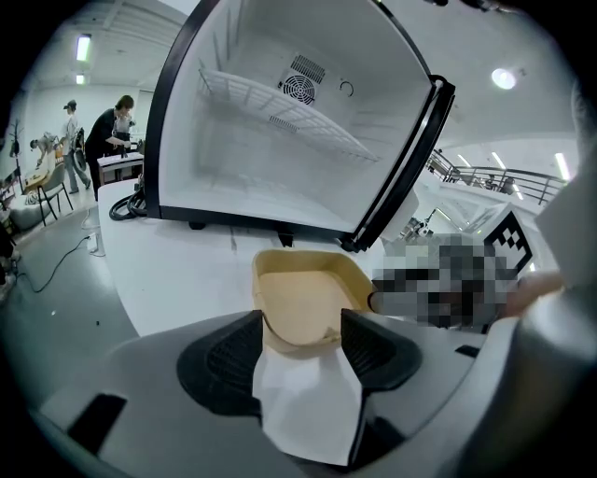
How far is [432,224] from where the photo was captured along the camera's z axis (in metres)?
4.17

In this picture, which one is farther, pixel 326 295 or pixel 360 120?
pixel 360 120

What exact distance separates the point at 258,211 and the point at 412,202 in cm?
33.8

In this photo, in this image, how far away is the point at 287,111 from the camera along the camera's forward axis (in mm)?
196

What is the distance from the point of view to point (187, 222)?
7.93 inches

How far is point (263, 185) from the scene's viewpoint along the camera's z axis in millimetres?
322

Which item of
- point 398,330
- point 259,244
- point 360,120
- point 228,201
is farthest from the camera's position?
point 360,120

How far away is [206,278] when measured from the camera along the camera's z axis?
0.502 ft

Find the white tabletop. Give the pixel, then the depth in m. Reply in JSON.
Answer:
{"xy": [176, 272], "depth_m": 0.139}

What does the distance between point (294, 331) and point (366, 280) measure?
0.13 metres

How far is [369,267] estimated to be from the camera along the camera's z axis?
334 mm

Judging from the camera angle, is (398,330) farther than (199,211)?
No

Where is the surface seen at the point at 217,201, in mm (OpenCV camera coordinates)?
(-124, -60, 188)

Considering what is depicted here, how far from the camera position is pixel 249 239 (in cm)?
23.7

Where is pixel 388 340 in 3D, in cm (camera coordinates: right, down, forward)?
(3.7, 4.2, 4.7)

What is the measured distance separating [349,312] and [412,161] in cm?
32.6

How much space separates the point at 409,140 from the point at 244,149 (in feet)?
1.23

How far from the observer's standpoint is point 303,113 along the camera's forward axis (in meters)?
0.18
